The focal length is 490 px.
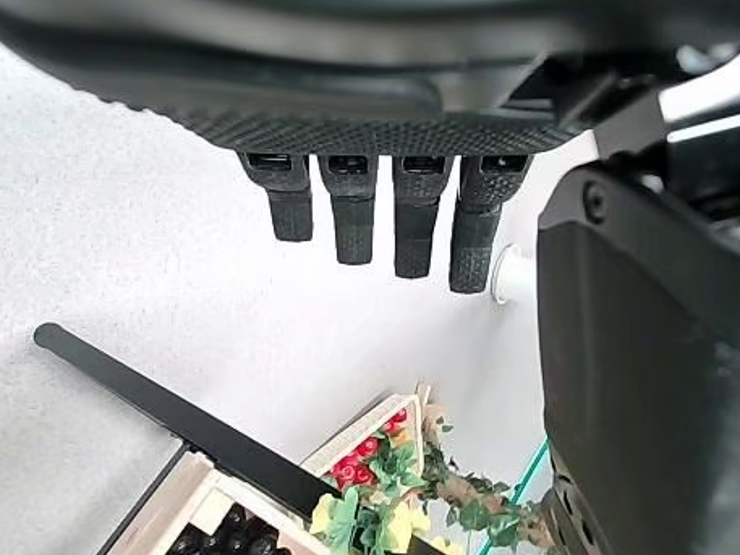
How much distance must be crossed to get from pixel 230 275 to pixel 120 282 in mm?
186

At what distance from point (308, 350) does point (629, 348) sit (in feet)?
3.311

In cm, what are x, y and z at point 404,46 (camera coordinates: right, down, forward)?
(0.4, -2.4, 5.2)

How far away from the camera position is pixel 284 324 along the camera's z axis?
963mm

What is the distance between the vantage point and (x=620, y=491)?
0.068 m

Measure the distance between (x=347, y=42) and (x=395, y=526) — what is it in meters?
0.343

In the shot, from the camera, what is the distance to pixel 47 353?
0.621 meters

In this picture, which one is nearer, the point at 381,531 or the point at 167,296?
the point at 381,531

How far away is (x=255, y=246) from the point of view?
86.1 centimetres

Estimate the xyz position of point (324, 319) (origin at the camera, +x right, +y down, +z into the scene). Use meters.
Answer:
(-0.098, 0.092, 1.068)

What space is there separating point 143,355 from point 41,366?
0.136 meters

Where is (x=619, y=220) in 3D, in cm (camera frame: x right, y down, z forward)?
(3.1, -0.7, 6.1)

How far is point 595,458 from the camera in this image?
7.4cm

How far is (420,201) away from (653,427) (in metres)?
0.096

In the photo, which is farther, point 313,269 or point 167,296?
point 313,269

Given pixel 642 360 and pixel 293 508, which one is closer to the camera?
pixel 642 360

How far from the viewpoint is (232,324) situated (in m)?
0.857

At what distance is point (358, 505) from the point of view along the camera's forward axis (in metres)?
0.361

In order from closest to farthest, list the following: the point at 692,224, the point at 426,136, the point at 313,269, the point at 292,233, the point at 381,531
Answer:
the point at 692,224, the point at 426,136, the point at 292,233, the point at 381,531, the point at 313,269

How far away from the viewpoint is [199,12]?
49 millimetres

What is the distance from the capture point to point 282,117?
73 millimetres

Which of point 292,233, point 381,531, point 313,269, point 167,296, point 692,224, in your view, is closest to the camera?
point 692,224

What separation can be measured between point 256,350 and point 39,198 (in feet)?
1.450
